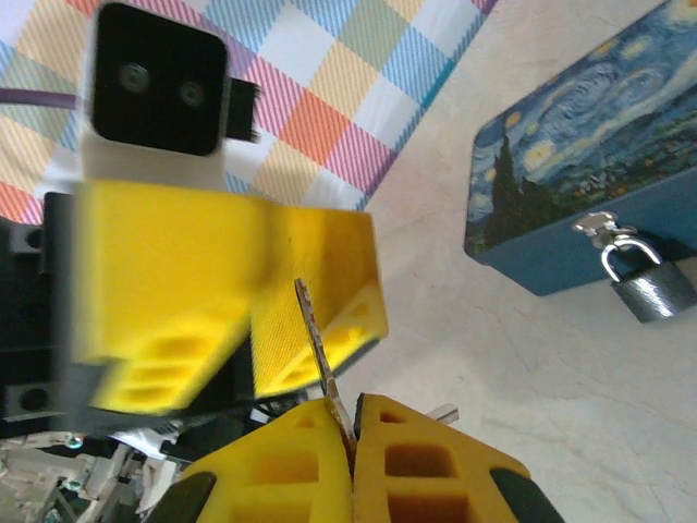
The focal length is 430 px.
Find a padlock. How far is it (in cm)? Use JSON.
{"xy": [657, 293], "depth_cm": 22.9}
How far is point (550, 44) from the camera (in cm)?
45.8
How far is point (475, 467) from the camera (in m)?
0.063
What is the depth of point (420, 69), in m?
0.708
